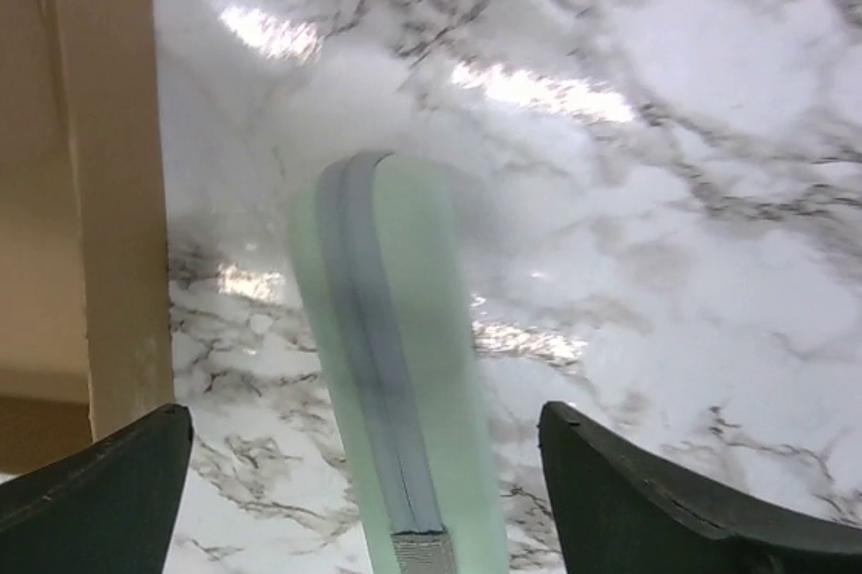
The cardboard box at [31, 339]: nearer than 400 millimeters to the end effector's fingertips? Yep.
